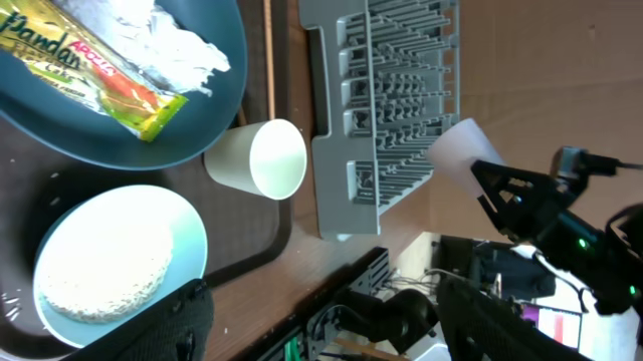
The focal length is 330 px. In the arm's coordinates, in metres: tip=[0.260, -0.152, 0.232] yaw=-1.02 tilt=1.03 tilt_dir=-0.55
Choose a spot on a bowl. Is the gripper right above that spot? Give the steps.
Bowl: at (151, 205)
Spot straight below the gripper: (65, 222)
Gap right in the image ≈ 0.063 m
Gap up in the image ≈ 0.003 m
Image right, in the arm's axes = (cos(yaw), sin(yaw)) = (cos(-1.02), sin(-1.02)) = (0.523, -0.852)
Image up, in the arm's axes = (-sin(yaw), cos(yaw)) = (0.852, 0.523)
Move = gap right × image right + gap up × image up = 0.063 × (0.523, -0.852) + 0.003 × (0.852, 0.523) = (0.036, -0.052) m
New position = tip + move = (0.260, -0.152) + (0.036, -0.052) = (0.296, -0.204) m
Distance to move = √(0.036² + (-0.052)²) = 0.063 m
Lined up (within 0.02 m)? 0.063 ≥ 0.02, so no
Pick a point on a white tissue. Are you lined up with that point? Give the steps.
White tissue: at (177, 60)
Spot straight below the gripper: (65, 222)
Gap right in the image ≈ 0.088 m
Gap up in the image ≈ 0.127 m
Image right, in the arm's axes = (cos(yaw), sin(yaw)) = (cos(-1.02), sin(-1.02)) = (0.523, -0.852)
Image up, in the arm's axes = (-sin(yaw), cos(yaw)) = (0.852, 0.523)
Move = gap right × image right + gap up × image up = 0.088 × (0.523, -0.852) + 0.127 × (0.852, 0.523) = (0.154, -0.009) m
New position = tip + move = (0.260, -0.152) + (0.154, -0.009) = (0.414, -0.161) m
Distance to move = √(0.154² + (-0.009)²) = 0.154 m
Lined up (within 0.02 m)? 0.154 ≥ 0.02, so no
